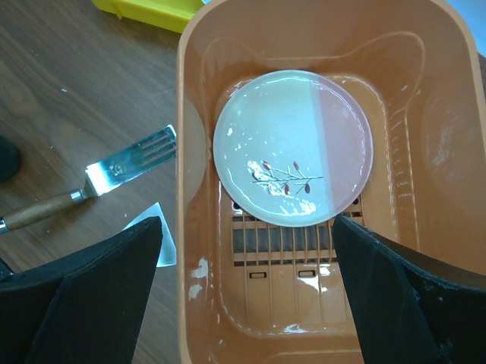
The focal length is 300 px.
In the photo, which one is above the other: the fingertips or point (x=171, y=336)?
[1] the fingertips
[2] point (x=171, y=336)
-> [1]
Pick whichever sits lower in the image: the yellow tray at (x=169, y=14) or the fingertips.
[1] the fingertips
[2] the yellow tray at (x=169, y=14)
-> [1]
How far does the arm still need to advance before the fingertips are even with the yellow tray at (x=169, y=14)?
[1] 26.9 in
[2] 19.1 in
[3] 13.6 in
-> [3]
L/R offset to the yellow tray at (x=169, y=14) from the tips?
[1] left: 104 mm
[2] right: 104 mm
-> [1]
